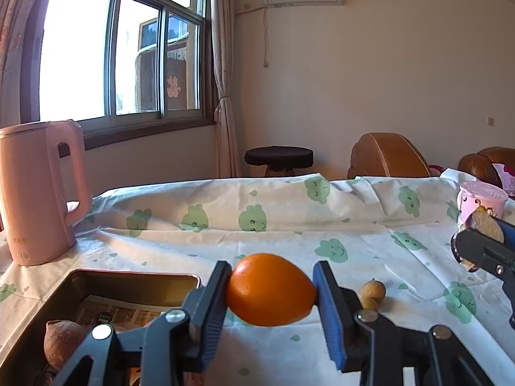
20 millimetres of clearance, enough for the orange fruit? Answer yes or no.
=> No.
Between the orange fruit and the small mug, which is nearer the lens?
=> The orange fruit.
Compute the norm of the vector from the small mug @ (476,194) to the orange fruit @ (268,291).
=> 415 millimetres.
